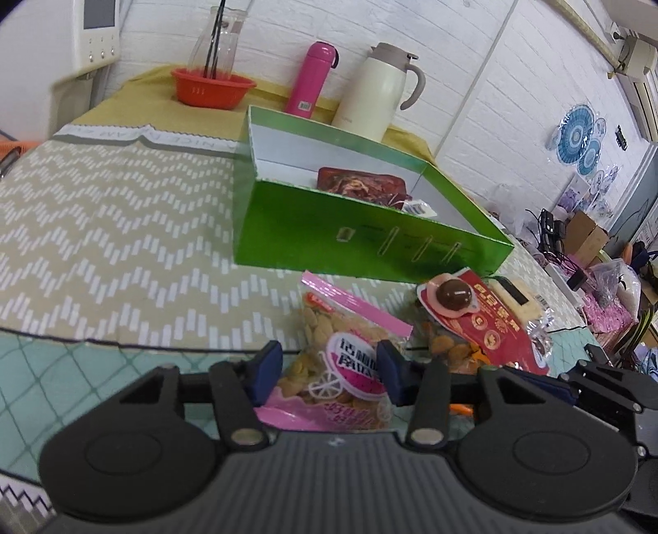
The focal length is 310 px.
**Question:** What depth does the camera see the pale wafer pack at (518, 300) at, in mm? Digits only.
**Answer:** 263

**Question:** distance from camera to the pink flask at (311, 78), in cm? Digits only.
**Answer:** 58.0

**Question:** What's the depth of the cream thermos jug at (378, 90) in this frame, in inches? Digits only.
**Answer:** 23.8

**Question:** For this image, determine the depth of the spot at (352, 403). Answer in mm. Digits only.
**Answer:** 127

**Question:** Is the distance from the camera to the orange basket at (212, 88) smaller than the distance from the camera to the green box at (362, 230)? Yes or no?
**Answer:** no

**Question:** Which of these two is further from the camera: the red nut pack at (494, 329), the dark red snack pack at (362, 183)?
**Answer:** dark red snack pack

